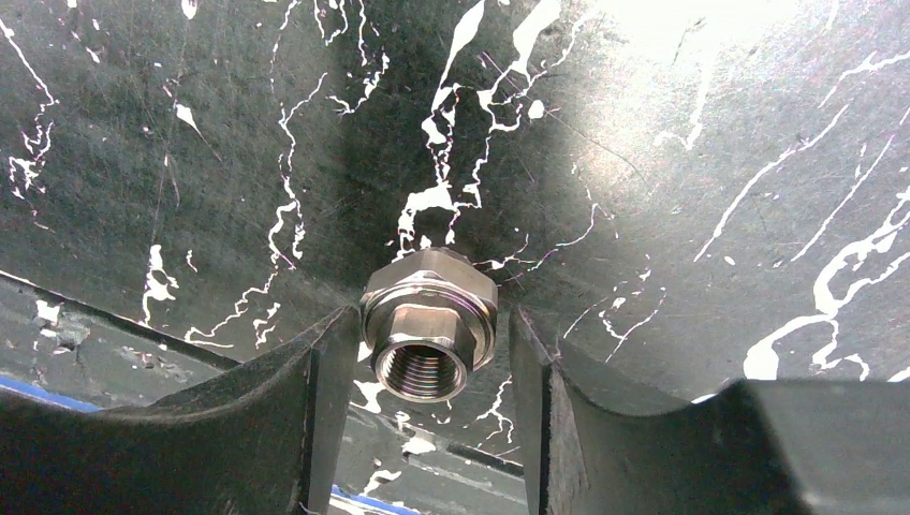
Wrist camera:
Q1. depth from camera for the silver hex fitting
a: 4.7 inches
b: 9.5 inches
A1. a

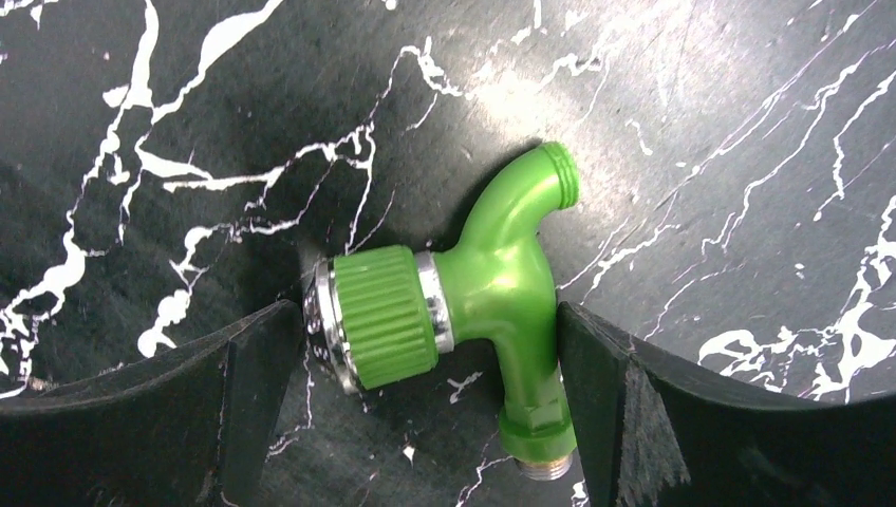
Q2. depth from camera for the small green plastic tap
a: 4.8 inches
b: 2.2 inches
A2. a

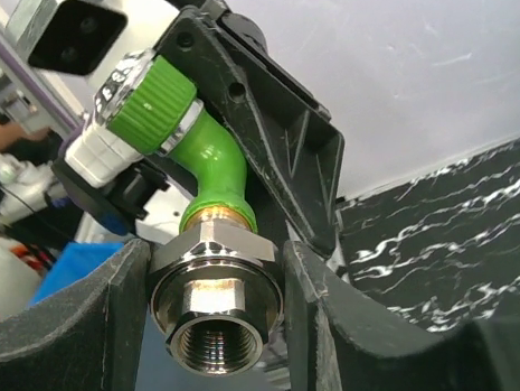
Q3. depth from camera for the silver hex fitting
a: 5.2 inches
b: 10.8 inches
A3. a

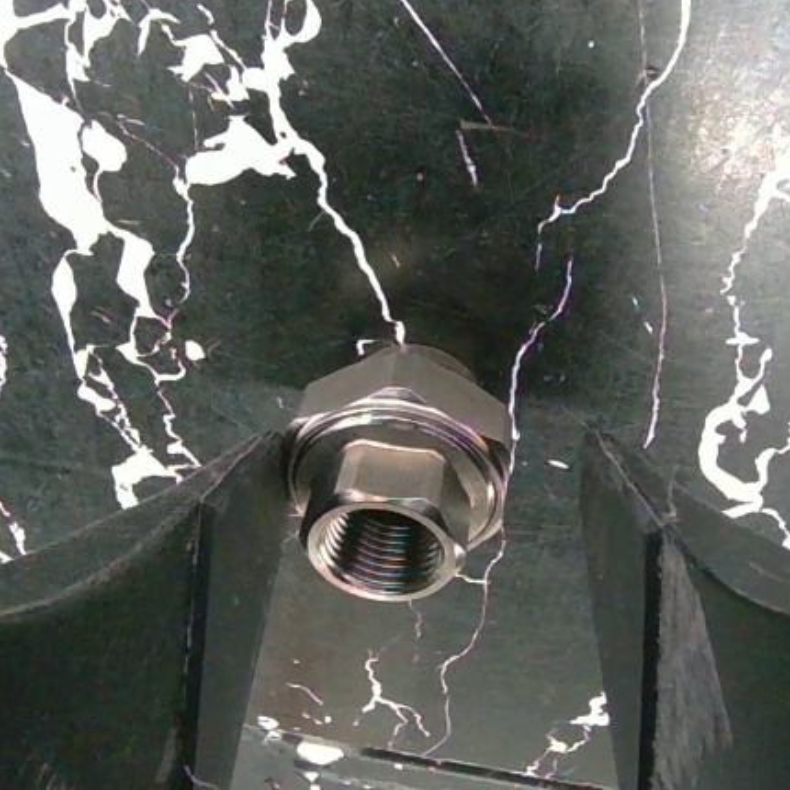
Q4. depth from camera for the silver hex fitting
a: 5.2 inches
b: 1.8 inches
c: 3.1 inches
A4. a

